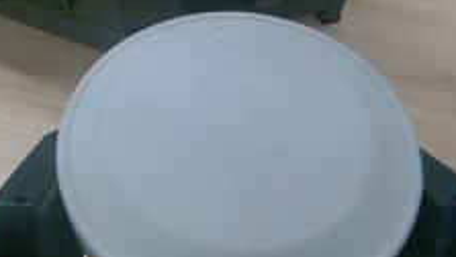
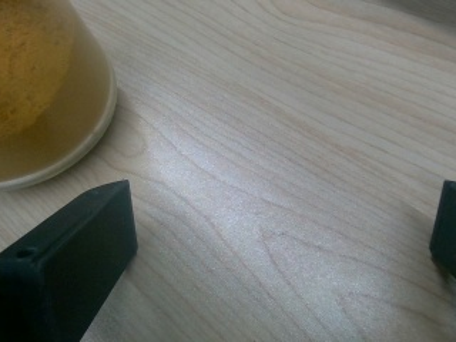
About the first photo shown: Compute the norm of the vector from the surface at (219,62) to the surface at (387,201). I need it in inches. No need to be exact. 1 inch.
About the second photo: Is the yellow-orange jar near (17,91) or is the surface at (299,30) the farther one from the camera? The surface at (299,30).
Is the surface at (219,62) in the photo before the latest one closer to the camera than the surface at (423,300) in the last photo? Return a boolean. True
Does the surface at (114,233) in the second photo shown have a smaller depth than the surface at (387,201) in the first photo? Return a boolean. False
